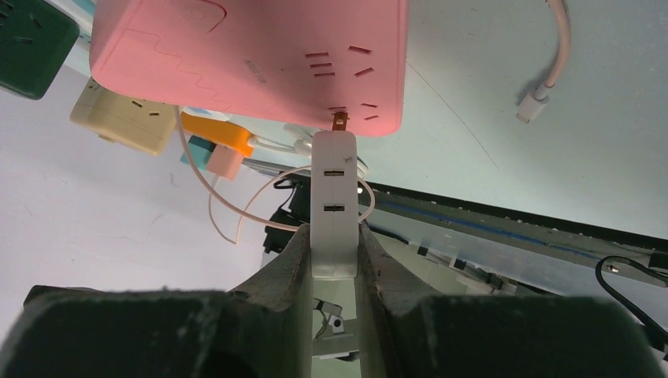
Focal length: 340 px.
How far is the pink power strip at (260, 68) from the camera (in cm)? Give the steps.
Actual size ≈ 10.8 cm
Endpoints: (91, 68), (404, 68)
Apparent size = 404 - 91 = 313 px
Distance = focal length * actual size / apparent size = 340 * 10.8 / 313 = 11.7 cm
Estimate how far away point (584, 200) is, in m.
0.23
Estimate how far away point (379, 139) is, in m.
0.29
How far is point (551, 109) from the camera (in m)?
0.15
